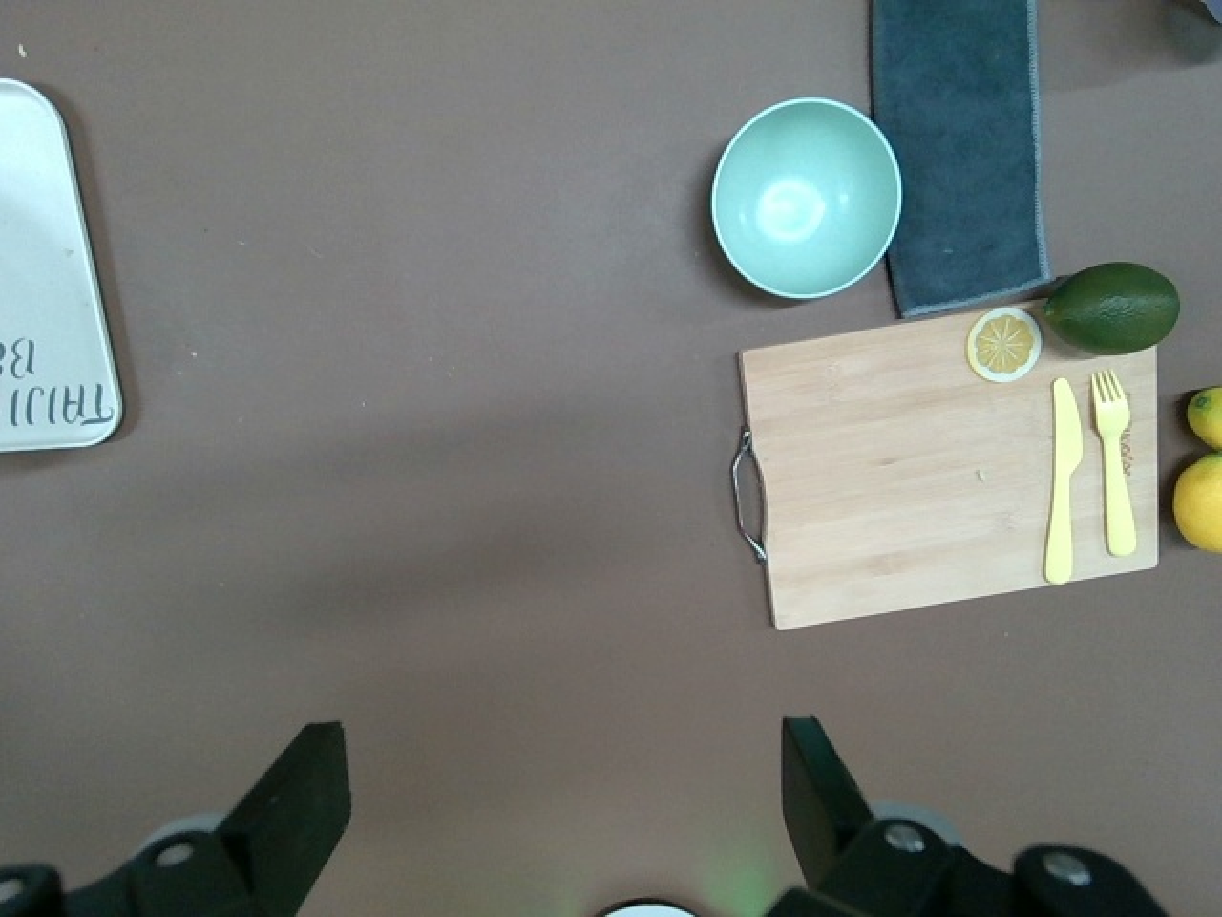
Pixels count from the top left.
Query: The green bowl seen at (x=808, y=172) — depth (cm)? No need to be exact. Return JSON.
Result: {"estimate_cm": 54}
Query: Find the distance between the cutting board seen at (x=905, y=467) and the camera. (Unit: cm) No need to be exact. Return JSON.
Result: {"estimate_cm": 59}
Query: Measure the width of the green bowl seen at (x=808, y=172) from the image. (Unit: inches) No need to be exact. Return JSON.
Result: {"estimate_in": 5}
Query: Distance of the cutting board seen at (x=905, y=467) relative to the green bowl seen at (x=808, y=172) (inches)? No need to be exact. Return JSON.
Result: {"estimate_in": 9}
